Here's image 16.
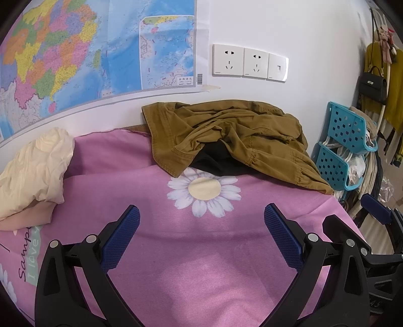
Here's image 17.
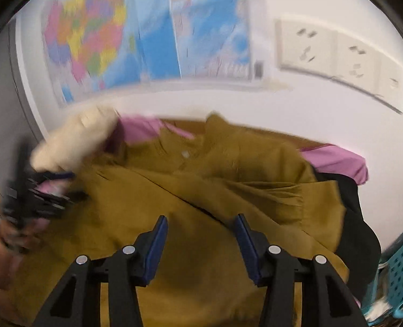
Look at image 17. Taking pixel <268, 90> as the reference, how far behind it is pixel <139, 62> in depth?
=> It's 2.1 in deeper.
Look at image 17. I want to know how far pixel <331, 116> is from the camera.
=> 8.8 in.
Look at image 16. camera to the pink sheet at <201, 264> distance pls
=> 7.1 in, roughly.
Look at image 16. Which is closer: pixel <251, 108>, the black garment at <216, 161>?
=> The nearer one is the black garment at <216, 161>.
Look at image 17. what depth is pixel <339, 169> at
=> Looks like 9.9 in.
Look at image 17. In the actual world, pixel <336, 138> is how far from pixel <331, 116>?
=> Around 1.9 in, point to point.
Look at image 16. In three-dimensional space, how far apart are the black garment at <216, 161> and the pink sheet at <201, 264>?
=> About 7.7 in apart.
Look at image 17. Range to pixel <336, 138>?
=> I'd estimate 9.5 in.
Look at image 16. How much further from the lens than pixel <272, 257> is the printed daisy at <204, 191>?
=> It's 4.2 in farther away.
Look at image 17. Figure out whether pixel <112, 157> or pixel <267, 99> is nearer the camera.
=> It's pixel <267, 99>.
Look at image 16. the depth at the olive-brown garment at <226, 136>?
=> I'd say 12.6 in.
